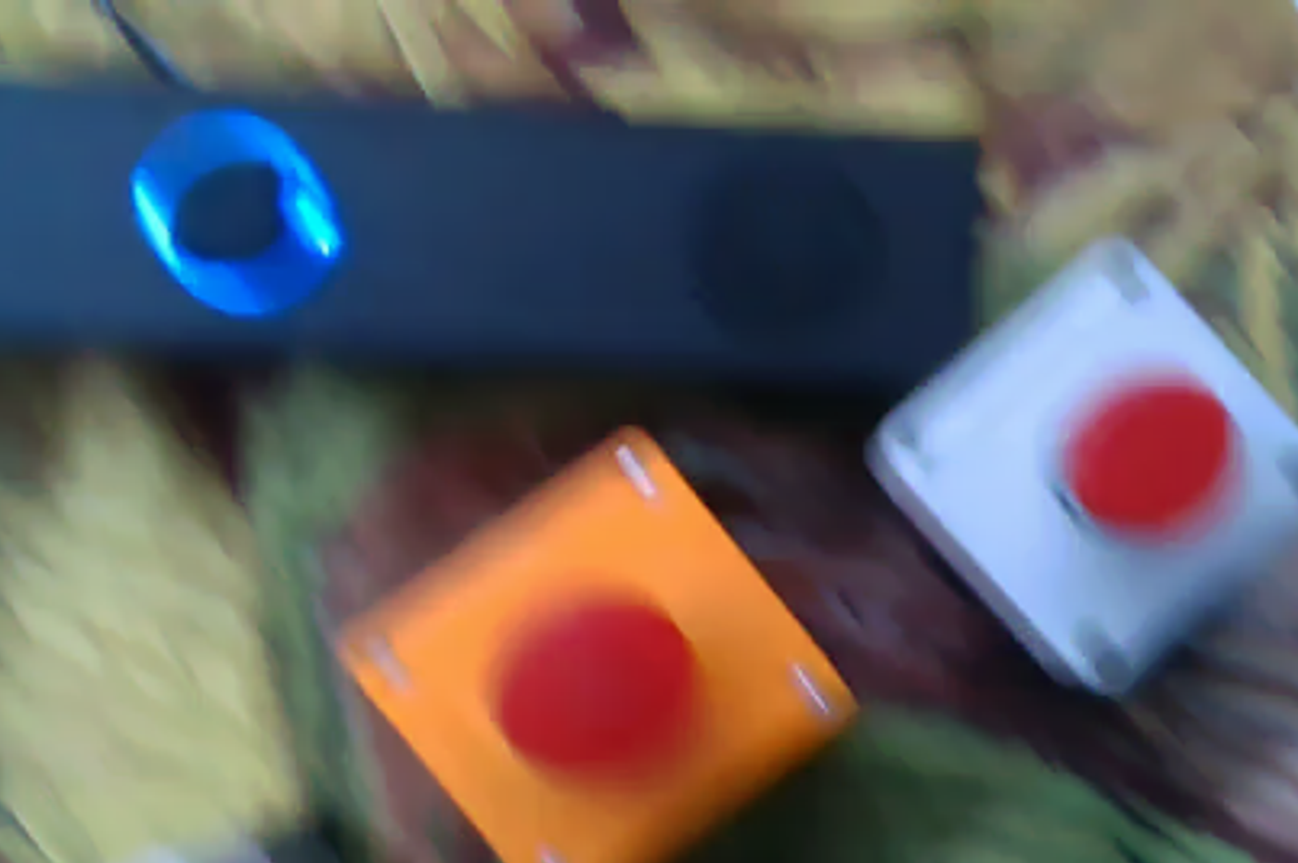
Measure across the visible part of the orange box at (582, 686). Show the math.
Real span ≈ 7.6 cm
Opposite edges: (448, 790), (747, 561)
Span in pixels = √((747 − 448)² + (790 − 561)²) = 377 px
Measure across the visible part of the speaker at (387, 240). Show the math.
Real span ≈ 5.3 cm
Opposite edges: (381, 357), (394, 106)
Span in pixels = √((394 − 381)² + (357 − 106)²) = 251 px
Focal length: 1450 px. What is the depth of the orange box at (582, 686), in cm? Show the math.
Depth = focal length × real span / span in pixels = 1450 × 7.6 / 377 = 29.2 cm
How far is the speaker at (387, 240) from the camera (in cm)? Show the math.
Depth = focal length × real span / span in pixels = 1450 × 5.3 / 251 = 30.6 cm
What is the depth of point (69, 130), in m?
0.303
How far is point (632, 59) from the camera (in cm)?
36.9
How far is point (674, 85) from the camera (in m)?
0.369
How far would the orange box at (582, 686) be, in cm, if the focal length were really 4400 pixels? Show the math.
Depth = focal length × real span / span in pixels = 4400 × 7.6 / 377 = 88.7 cm
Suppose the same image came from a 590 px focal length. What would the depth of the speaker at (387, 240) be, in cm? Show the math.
Depth = focal length × real span / span in pixels = 590 × 5.3 / 251 = 12.5 cm
